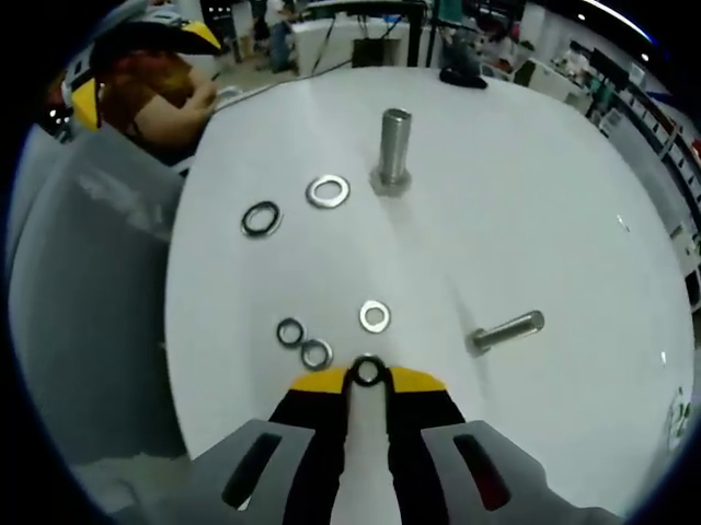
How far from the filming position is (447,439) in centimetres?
5.2

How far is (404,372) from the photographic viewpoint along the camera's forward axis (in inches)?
3.70

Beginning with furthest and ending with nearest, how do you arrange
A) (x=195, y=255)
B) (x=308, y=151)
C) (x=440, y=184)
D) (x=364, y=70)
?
(x=364, y=70) → (x=308, y=151) → (x=440, y=184) → (x=195, y=255)

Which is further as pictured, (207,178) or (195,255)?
(207,178)

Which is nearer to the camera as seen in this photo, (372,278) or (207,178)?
(372,278)

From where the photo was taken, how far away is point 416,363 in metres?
0.12

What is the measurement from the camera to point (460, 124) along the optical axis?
0.23 metres

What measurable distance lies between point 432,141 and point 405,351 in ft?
0.68

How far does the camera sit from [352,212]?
170 millimetres

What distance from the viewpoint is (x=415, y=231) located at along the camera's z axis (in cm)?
16.2

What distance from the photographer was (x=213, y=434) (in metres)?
0.10

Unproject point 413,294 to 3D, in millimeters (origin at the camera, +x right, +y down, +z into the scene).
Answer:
(34, 17, 142)

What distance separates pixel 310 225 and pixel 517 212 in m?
0.18

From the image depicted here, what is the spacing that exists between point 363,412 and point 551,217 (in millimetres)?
240

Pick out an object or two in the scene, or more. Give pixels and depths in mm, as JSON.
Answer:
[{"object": "small bolt", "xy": [506, 331], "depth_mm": 92}, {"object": "table", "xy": [548, 197], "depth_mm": 182}, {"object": "large bolt", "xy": [393, 148], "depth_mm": 141}]

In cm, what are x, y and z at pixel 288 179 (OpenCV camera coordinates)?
(-6.2, -7.7, 18.9)

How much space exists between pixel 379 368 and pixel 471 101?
1.331 ft

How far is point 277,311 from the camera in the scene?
5.46 inches
